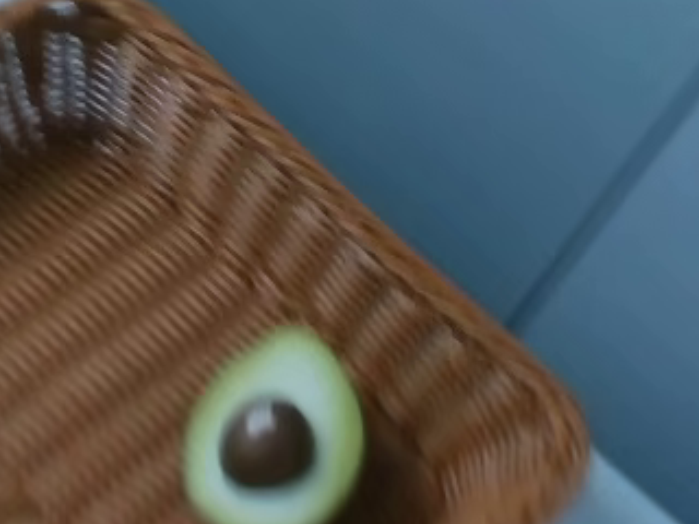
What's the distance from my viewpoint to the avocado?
about 45.4 centimetres
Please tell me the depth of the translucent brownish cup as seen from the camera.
translucent brownish cup not visible
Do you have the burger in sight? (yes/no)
no
